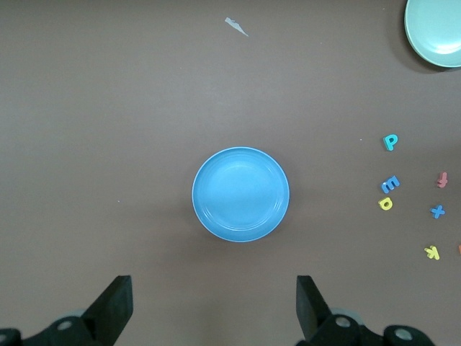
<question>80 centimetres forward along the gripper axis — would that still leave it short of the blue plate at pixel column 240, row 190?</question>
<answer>no</answer>
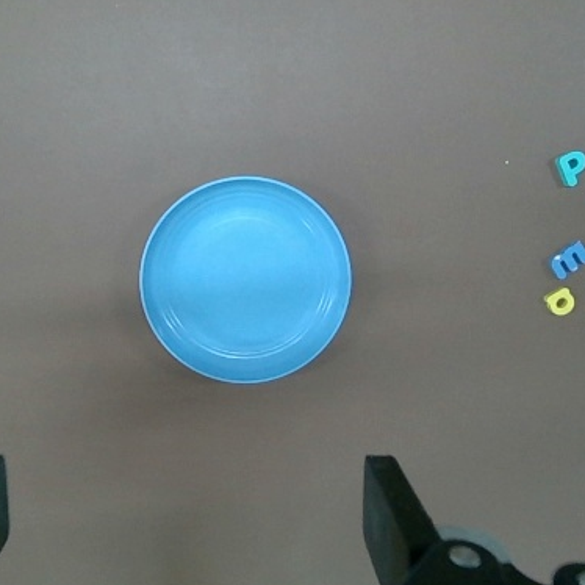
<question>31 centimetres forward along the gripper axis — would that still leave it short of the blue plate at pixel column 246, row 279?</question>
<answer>yes</answer>
